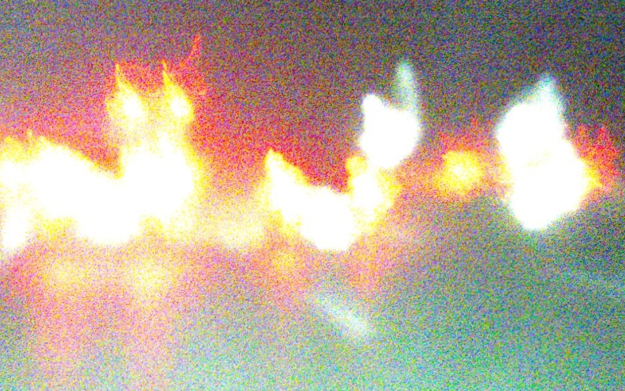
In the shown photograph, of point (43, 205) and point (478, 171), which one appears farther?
point (478, 171)

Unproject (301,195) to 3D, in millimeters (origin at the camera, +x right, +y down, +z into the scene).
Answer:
(-183, -3, 37376)

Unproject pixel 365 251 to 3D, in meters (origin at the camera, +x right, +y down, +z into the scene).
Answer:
(0.84, 0.90, 37.18)

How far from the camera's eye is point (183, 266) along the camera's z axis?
3293 cm

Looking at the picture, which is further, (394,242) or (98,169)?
(394,242)

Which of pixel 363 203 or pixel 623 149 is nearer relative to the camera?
pixel 363 203

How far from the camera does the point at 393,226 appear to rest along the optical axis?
123ft

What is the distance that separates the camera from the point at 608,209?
7039cm

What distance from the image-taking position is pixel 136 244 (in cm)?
3267

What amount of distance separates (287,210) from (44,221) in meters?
5.71

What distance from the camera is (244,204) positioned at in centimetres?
3294

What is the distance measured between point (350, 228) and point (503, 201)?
33899 millimetres

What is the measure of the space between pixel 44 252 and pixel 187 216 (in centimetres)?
208

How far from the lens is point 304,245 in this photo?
37.1 metres

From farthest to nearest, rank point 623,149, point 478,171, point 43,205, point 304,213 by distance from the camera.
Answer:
1. point 478,171
2. point 623,149
3. point 304,213
4. point 43,205

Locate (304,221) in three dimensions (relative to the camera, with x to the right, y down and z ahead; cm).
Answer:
(-13, 41, 3718)

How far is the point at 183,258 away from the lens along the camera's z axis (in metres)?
32.9

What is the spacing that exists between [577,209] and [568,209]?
28 centimetres

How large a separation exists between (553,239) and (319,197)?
34230 mm

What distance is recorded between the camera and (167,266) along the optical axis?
3292 centimetres

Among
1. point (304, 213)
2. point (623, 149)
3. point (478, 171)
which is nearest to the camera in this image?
point (304, 213)

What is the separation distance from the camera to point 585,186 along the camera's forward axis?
70525 millimetres

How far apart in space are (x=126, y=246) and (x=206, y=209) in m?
1.27
